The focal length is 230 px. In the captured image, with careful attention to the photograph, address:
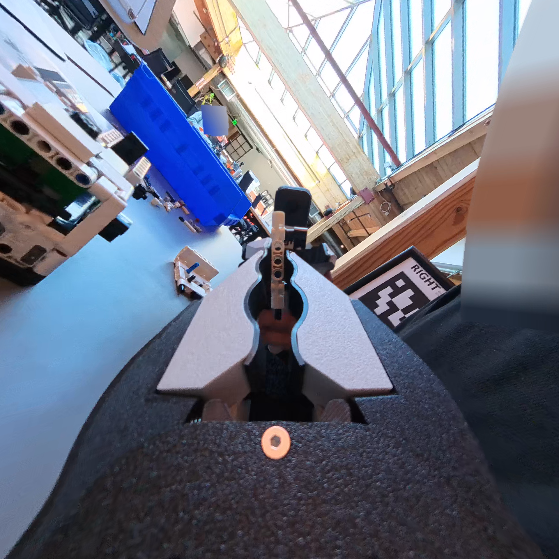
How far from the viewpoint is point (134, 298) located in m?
0.181

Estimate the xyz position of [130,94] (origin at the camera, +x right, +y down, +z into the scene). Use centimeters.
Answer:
(-26.8, -33.2, 42.1)

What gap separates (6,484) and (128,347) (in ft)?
0.252

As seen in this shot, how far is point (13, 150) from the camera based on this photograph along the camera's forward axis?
104mm

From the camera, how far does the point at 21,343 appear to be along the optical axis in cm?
10.4

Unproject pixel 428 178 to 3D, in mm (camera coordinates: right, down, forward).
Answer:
(2573, -1757, 4061)

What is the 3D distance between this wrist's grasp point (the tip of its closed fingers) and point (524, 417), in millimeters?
215

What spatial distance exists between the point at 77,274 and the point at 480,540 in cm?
20.2

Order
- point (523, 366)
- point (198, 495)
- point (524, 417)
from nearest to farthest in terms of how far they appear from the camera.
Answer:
point (198, 495) < point (524, 417) < point (523, 366)

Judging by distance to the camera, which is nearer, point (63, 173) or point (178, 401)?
point (178, 401)

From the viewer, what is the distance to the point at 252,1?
15.110 feet

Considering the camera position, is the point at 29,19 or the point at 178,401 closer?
the point at 178,401

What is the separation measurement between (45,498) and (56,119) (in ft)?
0.486

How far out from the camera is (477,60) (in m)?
3.470

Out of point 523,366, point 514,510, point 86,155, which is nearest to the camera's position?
point 86,155

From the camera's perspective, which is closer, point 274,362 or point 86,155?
point 86,155

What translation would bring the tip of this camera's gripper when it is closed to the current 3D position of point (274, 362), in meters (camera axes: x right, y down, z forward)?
(-0.006, 0.105, 0.103)

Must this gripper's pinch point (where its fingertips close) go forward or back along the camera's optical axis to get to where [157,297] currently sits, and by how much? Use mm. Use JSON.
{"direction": "forward", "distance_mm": 53}

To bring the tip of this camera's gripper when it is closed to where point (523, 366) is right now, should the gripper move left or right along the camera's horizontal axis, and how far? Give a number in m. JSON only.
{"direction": "right", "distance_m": 0.202}

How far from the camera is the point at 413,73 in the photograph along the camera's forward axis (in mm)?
4742

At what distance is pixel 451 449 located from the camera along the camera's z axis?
2.06 inches

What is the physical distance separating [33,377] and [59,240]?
0.063 meters

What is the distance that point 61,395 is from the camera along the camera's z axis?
104 millimetres

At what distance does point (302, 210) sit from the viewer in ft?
0.965

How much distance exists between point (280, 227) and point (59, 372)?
129 mm

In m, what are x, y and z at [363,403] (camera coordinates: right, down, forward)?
(0.022, 0.032, 0.061)

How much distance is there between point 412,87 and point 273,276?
678.5cm
